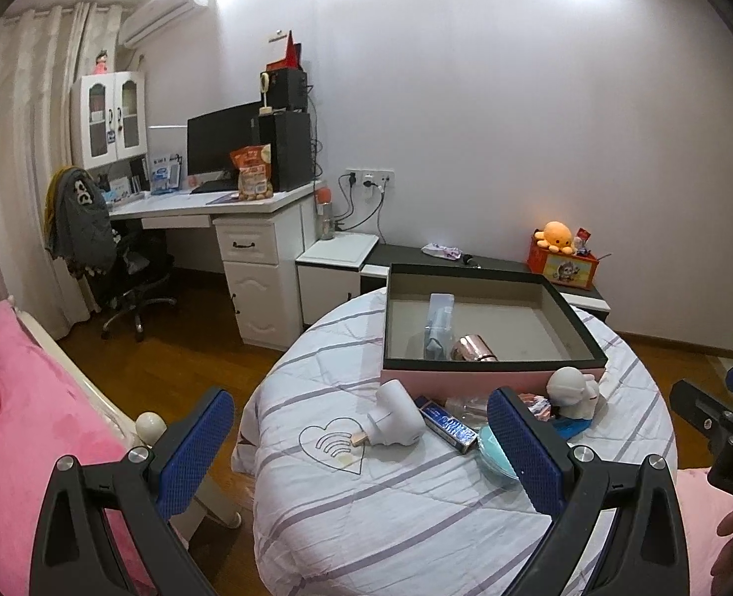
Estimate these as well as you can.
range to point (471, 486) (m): 0.225
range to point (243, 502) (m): 0.759
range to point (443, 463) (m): 0.249
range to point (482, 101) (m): 1.138
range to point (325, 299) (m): 1.419
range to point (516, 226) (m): 1.387
